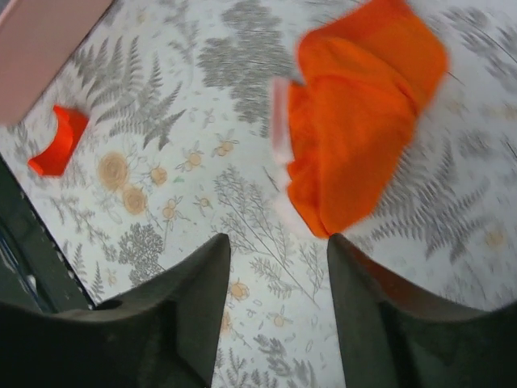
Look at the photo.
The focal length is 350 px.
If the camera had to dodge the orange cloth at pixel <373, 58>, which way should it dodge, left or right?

left

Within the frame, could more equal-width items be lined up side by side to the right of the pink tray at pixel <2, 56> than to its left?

yes

